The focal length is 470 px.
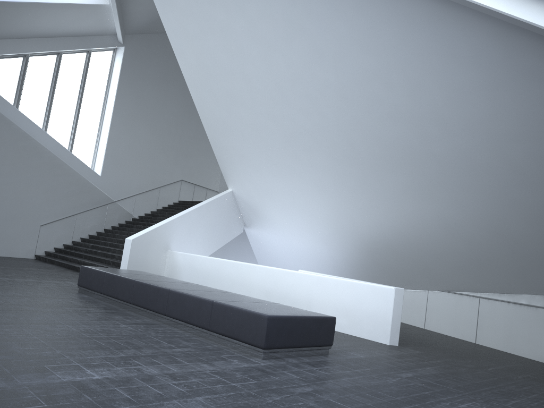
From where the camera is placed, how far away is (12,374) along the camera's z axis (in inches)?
160

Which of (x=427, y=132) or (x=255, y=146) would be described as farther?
(x=255, y=146)

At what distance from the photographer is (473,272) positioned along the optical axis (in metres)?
11.1

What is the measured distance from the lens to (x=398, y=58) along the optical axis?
27.9 ft

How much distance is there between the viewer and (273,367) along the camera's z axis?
18.8 ft

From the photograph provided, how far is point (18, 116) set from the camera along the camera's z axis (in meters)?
16.8

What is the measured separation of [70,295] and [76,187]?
10825 millimetres

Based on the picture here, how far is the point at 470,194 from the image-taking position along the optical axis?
9448 millimetres

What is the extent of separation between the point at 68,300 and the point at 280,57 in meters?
6.87

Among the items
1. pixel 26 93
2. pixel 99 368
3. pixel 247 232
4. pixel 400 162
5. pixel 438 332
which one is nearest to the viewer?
pixel 99 368

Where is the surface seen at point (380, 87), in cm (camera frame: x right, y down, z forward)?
(214, -230, 928)

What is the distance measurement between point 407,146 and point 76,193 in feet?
46.8

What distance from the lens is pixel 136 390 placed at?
4.12 meters

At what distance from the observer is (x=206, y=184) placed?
2665 cm

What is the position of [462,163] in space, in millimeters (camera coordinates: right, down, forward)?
(3669, -773, 9076)

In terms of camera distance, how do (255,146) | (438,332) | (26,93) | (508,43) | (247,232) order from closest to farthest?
(508,43) → (438,332) → (255,146) → (26,93) → (247,232)

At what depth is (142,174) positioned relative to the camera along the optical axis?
73.1 ft

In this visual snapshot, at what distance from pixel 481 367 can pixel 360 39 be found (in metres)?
6.18

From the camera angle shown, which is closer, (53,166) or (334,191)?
(334,191)

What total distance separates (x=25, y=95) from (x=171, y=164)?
7.87 metres

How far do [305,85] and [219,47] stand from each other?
2.98 meters

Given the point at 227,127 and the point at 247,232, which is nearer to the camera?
the point at 227,127

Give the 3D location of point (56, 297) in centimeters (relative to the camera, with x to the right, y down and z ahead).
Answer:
(-408, 176, 889)
